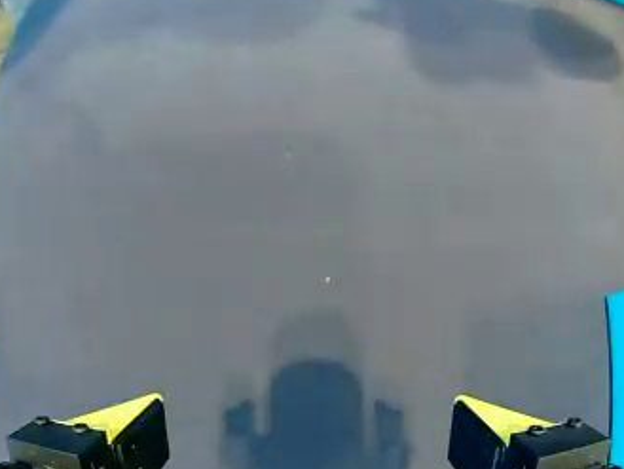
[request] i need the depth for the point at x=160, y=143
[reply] It's about 32.1 cm away.
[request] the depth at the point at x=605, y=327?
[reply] The depth is 27.1 cm.
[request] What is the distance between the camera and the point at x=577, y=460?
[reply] I'd estimate 6.2 cm.
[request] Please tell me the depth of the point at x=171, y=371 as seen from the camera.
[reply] Somewhere near 27.0 cm.
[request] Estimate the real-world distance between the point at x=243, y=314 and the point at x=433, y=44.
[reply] Close to 30.2 cm.
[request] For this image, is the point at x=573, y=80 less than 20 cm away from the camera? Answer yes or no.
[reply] No.
